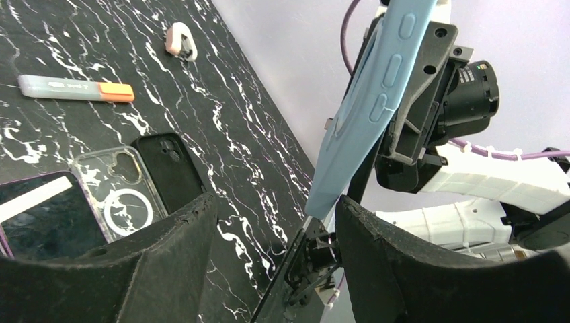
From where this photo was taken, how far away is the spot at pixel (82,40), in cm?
37.0 centimeters.

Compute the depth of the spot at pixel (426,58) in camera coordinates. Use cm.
About 19.2 centimeters from the camera.

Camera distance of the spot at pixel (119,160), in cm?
It's about 34.5 centimeters away.

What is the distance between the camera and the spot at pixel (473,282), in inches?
1.8 inches, roughly.

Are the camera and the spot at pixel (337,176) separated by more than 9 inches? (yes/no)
no

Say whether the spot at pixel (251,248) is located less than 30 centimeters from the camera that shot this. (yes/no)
no

